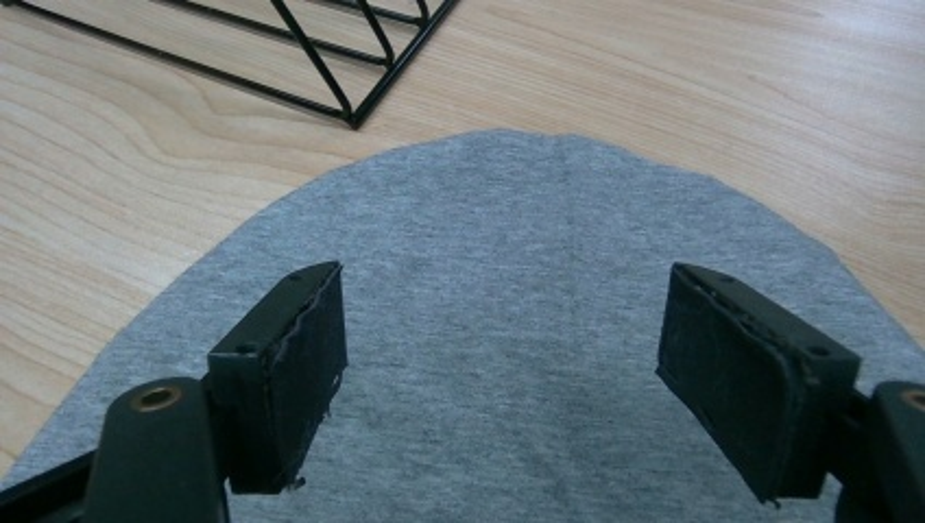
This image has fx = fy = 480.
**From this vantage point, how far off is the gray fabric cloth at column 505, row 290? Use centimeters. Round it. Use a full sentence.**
The gray fabric cloth at column 505, row 290 has a depth from the camera of 14 cm.

